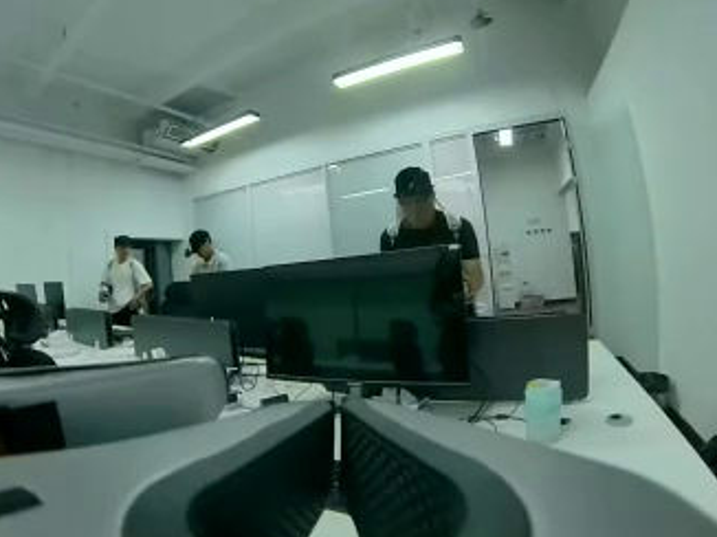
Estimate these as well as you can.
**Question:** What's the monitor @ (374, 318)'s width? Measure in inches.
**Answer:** 13.7 inches

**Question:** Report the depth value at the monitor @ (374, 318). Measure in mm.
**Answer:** 869 millimetres

